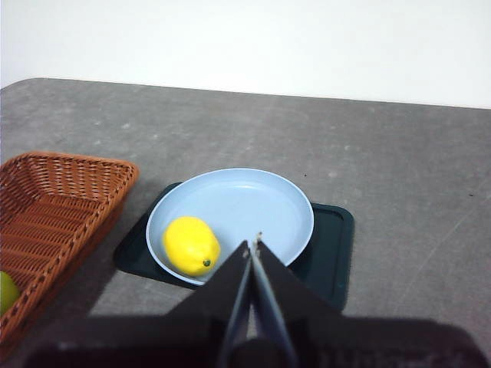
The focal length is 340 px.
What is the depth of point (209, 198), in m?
0.467
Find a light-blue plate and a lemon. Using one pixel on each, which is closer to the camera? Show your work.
Light-blue plate: pixel (242, 202), depth ≈ 46.2 cm
Lemon: pixel (192, 245), depth ≈ 34.8 cm
Depths: 34.8 < 46.2
Closer to the camera: lemon
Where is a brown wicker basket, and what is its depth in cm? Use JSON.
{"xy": [62, 199], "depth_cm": 48.9}
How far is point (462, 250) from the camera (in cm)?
39.4
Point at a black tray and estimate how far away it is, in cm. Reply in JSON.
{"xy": [321, 266], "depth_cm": 38.2}
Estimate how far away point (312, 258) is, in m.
0.392
